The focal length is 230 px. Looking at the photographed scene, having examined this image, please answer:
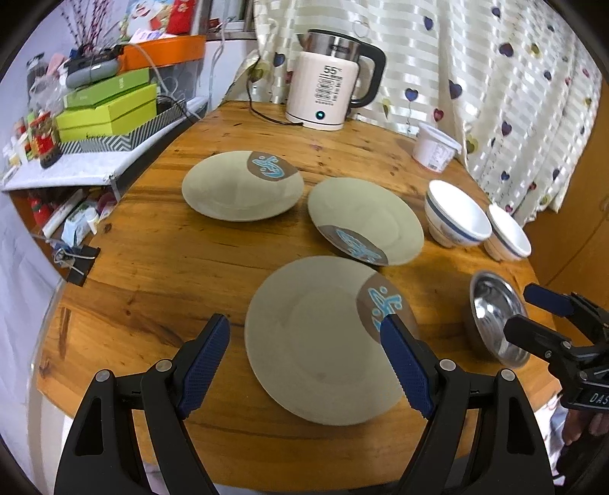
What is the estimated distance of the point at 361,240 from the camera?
25.1 cm

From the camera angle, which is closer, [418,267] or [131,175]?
[418,267]

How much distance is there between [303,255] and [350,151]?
293 mm

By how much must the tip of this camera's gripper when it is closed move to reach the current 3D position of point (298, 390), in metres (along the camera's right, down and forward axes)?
(-0.003, 0.061, 0.017)

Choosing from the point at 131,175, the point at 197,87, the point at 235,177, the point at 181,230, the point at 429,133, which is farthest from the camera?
the point at 197,87

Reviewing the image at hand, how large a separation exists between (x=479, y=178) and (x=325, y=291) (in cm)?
88.6

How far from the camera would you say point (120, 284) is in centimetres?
17.5

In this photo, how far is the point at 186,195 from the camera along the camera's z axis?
0.771ft

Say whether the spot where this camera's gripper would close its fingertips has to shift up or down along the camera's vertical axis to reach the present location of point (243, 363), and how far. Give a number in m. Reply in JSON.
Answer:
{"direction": "down", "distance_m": 0.048}

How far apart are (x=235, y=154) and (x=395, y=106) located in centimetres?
58.2

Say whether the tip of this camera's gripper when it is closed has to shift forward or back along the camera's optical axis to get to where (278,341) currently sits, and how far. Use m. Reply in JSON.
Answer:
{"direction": "forward", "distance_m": 0.040}

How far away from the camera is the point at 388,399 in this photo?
0.147m

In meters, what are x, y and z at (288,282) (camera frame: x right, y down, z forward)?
(-0.012, 0.023, 0.201)

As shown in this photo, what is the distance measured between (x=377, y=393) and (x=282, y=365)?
78 mm

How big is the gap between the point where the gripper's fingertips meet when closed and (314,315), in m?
0.065

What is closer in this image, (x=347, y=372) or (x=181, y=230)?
(x=347, y=372)

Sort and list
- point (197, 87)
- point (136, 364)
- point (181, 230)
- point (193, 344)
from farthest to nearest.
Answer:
1. point (197, 87)
2. point (181, 230)
3. point (136, 364)
4. point (193, 344)

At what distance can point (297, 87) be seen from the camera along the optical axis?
420 mm

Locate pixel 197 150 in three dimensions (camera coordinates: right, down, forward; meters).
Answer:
(-0.176, -0.175, 0.336)

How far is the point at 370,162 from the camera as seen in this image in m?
0.410

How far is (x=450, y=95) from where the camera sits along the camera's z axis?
18.97 inches

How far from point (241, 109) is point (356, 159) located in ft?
1.096

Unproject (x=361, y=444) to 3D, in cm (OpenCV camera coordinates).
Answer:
(4.5, 14.5, 13.2)

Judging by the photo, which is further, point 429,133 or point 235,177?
point 429,133

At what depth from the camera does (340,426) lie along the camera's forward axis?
14.1 centimetres

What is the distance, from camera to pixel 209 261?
212 mm

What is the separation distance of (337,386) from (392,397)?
0.046 metres
